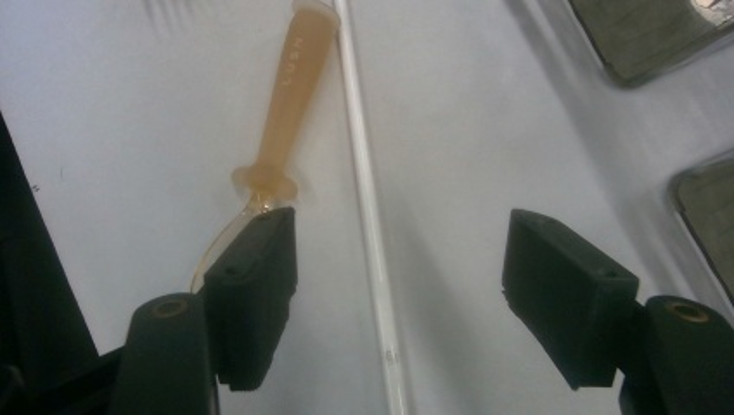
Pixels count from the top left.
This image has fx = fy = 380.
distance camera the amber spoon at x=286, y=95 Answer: 14.7 centimetres.
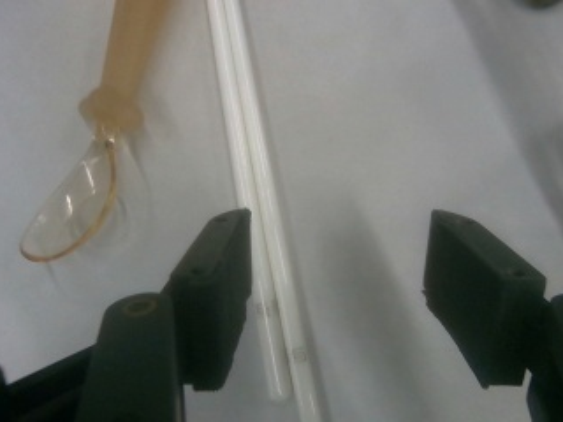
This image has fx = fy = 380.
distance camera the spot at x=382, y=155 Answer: 13.9 centimetres.
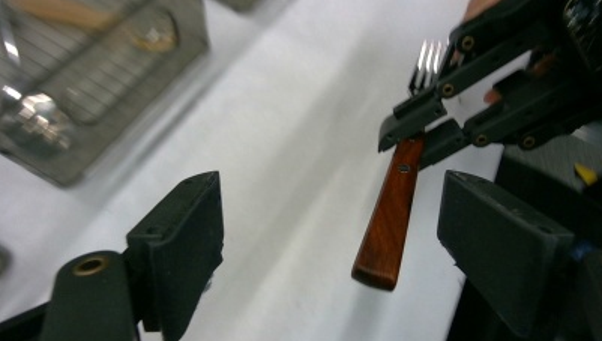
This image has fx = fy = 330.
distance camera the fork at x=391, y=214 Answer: 13.7 centimetres.
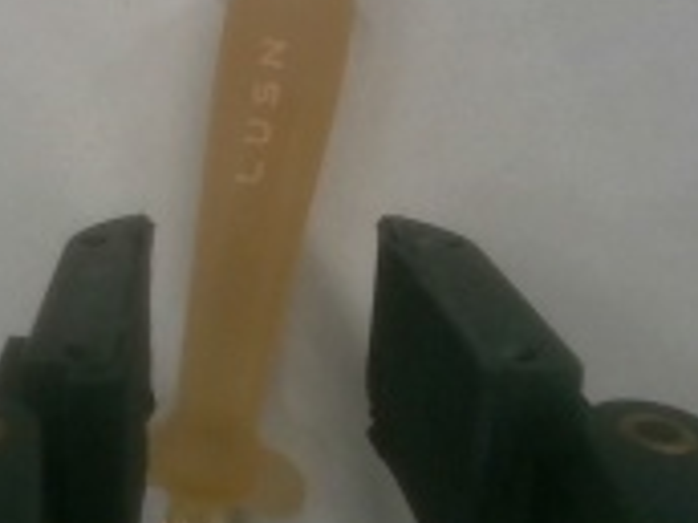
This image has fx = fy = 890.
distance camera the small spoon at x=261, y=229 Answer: 11.7 centimetres.
